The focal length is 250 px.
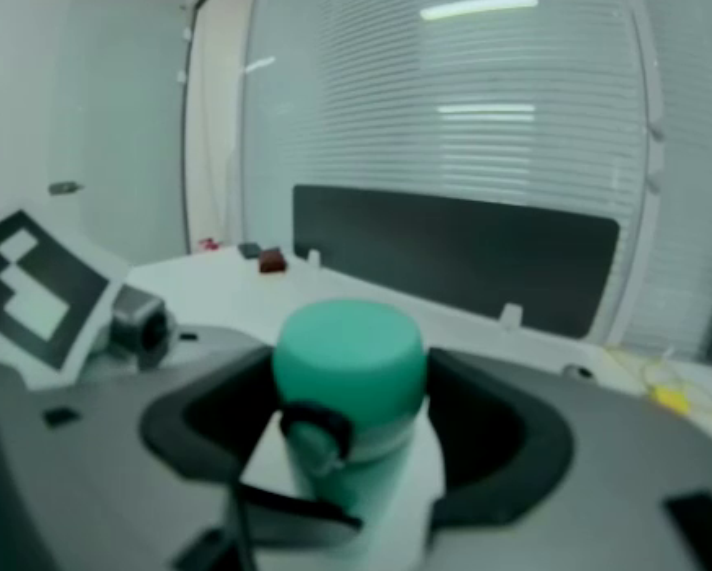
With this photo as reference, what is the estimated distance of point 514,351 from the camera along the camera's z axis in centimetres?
41.5

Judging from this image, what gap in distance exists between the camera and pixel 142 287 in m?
0.539

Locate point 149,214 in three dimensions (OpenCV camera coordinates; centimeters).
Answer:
(-144.1, -42.4, 133.8)

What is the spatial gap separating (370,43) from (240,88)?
2.140ft

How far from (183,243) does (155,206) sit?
1.156ft

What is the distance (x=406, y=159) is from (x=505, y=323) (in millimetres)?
422

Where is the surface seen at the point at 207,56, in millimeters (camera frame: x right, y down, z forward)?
(-1190, -1737, 1202)

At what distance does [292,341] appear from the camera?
0.083 m

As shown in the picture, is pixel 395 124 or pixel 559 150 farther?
pixel 395 124

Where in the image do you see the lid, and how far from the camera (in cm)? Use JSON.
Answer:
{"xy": [349, 367], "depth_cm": 7.5}

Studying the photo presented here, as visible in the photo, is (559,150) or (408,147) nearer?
(559,150)

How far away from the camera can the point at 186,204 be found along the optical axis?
1.519m

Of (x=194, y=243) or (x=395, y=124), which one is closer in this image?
(x=395, y=124)

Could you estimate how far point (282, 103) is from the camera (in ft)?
2.192

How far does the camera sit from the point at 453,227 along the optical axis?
47.4 cm

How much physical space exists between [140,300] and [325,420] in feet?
0.291

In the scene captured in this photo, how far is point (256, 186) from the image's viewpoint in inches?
34.20

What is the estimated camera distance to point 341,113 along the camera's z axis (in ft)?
1.849
